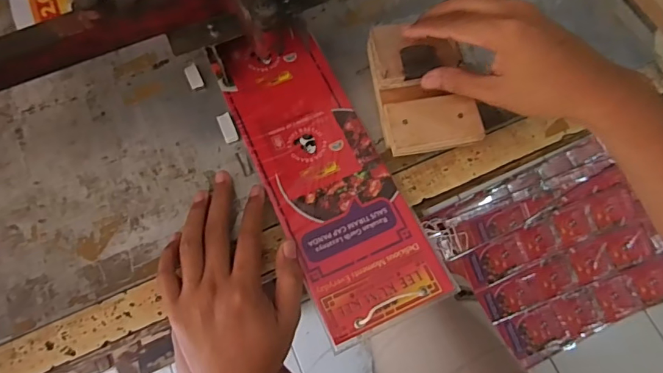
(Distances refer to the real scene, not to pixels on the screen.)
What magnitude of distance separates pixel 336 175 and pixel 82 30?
239 millimetres

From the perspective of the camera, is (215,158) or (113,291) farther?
(215,158)

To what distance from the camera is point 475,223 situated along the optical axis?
1247 mm

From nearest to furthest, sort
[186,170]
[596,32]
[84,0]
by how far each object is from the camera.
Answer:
1. [84,0]
2. [186,170]
3. [596,32]

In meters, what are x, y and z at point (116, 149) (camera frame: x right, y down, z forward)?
(-0.198, -0.034, 0.425)

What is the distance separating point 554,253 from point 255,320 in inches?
44.43

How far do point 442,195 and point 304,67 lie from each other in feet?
0.596

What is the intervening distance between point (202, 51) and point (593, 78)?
0.347m

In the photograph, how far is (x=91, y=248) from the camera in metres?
0.389

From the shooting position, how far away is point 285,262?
37.0cm

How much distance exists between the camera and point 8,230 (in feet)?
1.290

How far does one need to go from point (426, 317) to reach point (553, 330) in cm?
84.3

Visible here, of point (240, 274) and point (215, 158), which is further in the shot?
point (215, 158)

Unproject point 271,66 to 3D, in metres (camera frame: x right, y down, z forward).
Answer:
(-0.059, -0.118, 0.456)

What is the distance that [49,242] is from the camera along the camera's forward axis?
391mm

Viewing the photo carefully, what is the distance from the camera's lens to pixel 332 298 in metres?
0.372

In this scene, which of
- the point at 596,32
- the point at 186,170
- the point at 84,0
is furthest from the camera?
the point at 596,32

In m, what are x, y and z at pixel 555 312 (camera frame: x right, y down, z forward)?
(0.598, 0.336, 1.246)

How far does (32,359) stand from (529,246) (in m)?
1.177

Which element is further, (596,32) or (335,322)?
(596,32)

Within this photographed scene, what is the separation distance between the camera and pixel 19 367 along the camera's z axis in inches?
14.16

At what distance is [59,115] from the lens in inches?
17.29

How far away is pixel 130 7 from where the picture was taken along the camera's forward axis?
1.240ft
